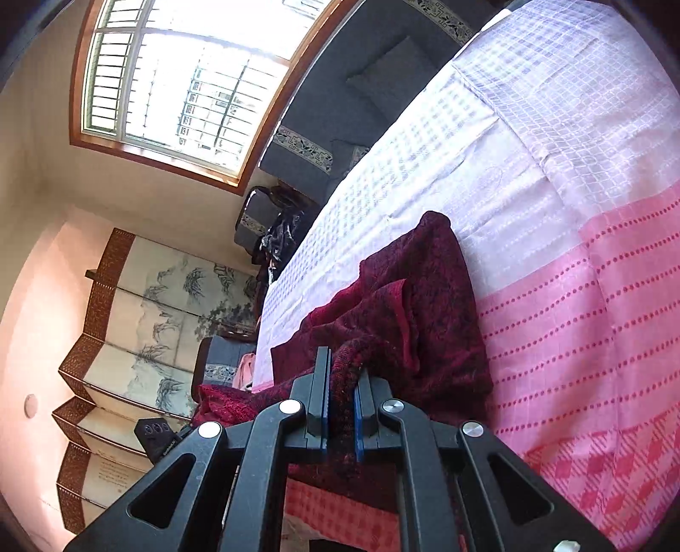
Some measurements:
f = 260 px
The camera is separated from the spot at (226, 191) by 171.1 cm.
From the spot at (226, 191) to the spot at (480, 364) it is 196.3 cm.
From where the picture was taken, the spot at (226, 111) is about 137.7 cm away.
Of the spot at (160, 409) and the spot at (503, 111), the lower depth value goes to the spot at (503, 111).
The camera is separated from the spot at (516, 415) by 14.2 cm.
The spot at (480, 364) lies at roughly 16.8 cm from the camera.
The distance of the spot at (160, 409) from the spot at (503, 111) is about 224.3 cm.
